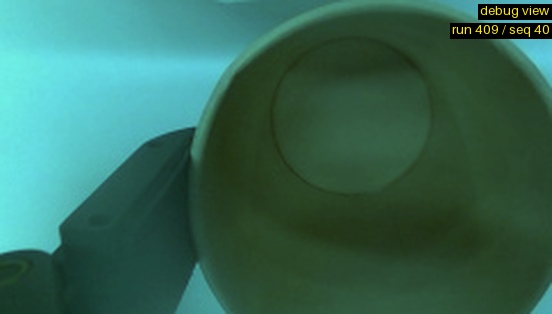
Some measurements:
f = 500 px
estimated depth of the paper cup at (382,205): 172 mm
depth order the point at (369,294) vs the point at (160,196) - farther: the point at (369,294)
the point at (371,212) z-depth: 171 mm
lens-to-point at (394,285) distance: 129 mm
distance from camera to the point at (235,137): 123 mm
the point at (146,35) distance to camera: 238 mm
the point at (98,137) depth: 255 mm
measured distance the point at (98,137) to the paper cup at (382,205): 152 mm
